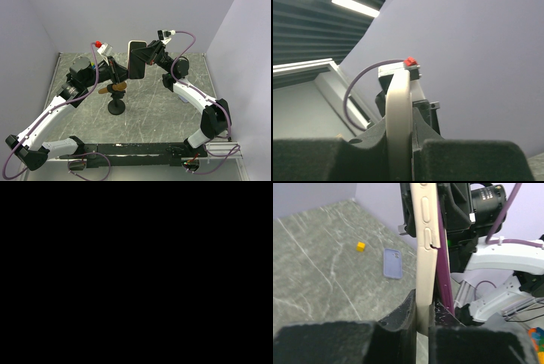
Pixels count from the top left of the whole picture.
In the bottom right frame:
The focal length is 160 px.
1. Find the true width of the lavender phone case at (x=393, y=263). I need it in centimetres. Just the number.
8.0
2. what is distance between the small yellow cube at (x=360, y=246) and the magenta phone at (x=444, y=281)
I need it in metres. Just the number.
0.601
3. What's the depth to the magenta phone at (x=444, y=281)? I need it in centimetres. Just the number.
11.7
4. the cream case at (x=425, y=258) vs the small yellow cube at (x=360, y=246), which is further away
small yellow cube
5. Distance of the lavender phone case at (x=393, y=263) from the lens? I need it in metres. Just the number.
0.696
